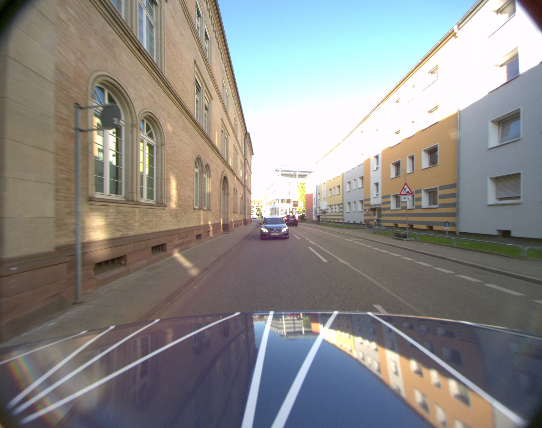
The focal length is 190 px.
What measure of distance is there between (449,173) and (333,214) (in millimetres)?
19409

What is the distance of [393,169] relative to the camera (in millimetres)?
16636

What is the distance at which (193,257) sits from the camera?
7.33 m

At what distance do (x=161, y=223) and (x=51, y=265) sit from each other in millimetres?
3544

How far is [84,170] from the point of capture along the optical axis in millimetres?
3642

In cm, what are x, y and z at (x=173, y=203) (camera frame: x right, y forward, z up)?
(-367, 707, 47)

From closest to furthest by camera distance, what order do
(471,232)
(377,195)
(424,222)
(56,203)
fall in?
1. (56,203)
2. (471,232)
3. (424,222)
4. (377,195)

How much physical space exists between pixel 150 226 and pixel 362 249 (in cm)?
899

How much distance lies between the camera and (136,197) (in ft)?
17.1

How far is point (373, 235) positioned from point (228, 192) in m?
12.6

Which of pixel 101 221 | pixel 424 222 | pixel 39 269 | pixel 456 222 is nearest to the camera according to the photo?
pixel 39 269

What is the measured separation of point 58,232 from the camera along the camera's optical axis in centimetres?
322

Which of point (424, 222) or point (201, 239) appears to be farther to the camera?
point (424, 222)

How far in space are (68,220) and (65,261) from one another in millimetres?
710

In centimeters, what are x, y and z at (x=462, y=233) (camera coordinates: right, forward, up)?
(1059, 1059, -98)

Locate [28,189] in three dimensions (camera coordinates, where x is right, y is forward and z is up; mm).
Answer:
(-3189, 2493, 351)

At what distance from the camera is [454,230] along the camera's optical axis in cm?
1104

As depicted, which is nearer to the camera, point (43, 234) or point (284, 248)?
point (43, 234)

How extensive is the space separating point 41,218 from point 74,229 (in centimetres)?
98

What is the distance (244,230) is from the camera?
2052cm

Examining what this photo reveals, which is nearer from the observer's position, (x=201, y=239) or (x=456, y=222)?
(x=201, y=239)

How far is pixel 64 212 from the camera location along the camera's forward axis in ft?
10.8

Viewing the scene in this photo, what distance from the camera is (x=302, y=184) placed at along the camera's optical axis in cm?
7292
